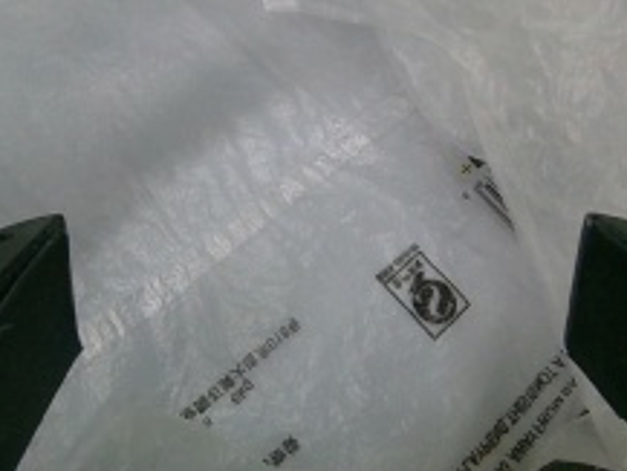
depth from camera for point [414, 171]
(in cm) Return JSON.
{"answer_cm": 17.1}

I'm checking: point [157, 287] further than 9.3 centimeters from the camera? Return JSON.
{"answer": true}

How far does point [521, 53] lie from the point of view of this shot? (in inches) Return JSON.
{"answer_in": 7.4}

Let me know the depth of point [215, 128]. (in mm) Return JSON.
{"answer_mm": 163}

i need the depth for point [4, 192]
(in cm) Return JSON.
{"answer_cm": 14.6}

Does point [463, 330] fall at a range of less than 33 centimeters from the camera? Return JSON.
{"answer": true}

